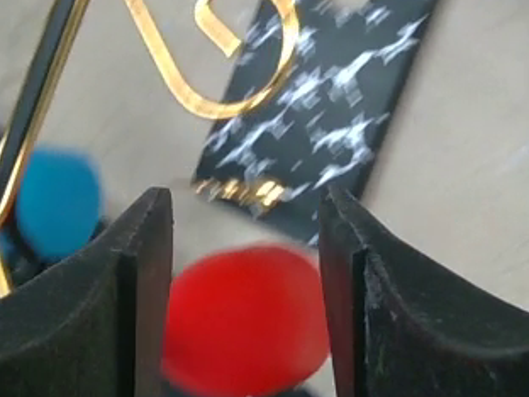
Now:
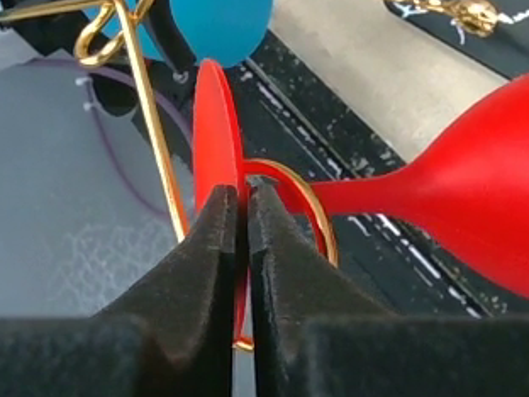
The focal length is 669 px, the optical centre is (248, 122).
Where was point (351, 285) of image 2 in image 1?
on the gripper
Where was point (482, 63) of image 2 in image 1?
[274, 230]
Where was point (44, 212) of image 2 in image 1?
out of view
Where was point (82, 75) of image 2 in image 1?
out of view
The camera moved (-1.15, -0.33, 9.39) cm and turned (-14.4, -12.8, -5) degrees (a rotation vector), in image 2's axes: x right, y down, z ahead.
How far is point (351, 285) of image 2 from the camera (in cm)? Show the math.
Match in image 1: it moves with the camera, so can't triangulate
Depth by eye ≈ 8.9 cm
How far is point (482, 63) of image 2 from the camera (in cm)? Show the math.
Match in image 1: (274, 230)
Lens distortion: small
With the camera's turn undone = (274, 230) rotated by (14.4, 12.8, 5) degrees = (425, 70)
Parallax in x = 425 − 482 = -57 px
Pixels from centre = 425 − 248 = 177 px
Depth = (focal length × move right − pixels from centre × move ahead) ÷ parallax = (669 × (-1.15) − 177 × 9.39) ÷ (-57) = (-769.35 − 1662.03) ÷ (-57) = -2431.38 ÷ (-57) = 42.7 cm
